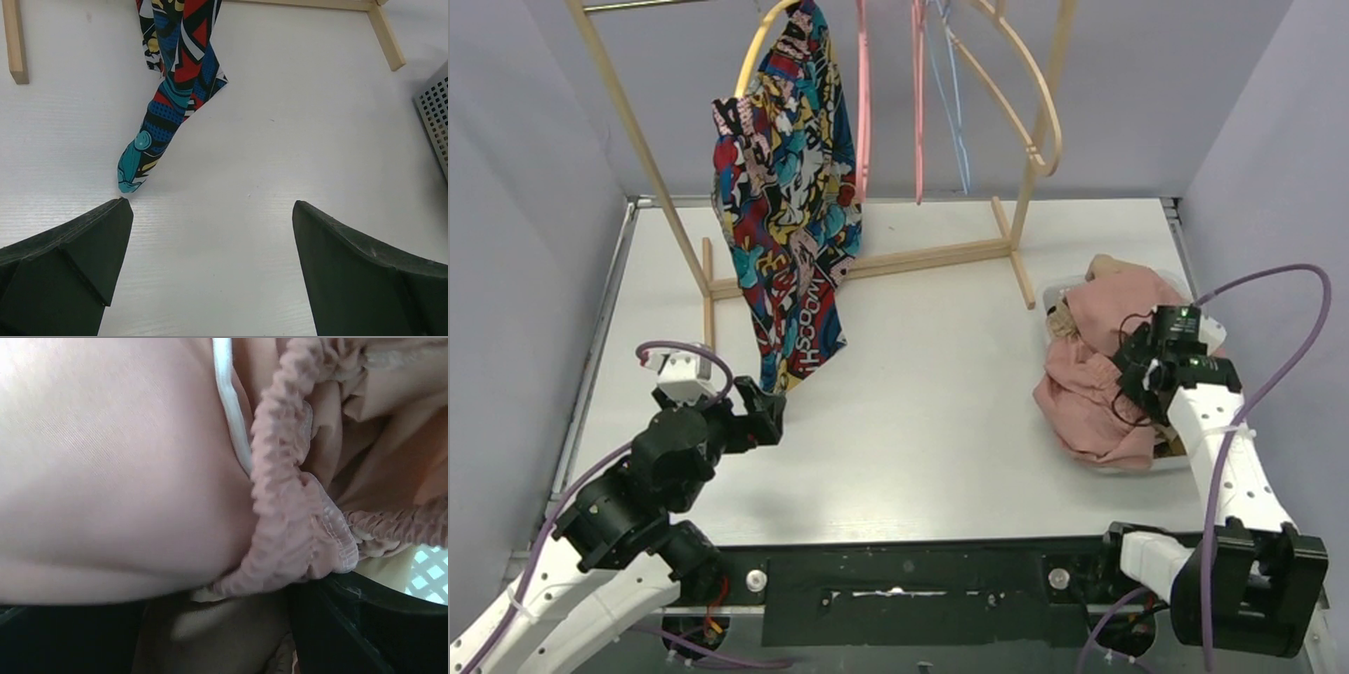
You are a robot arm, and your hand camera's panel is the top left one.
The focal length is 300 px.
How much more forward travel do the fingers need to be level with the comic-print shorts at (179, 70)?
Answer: Approx. 88 millimetres
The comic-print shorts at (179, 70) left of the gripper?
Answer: Yes
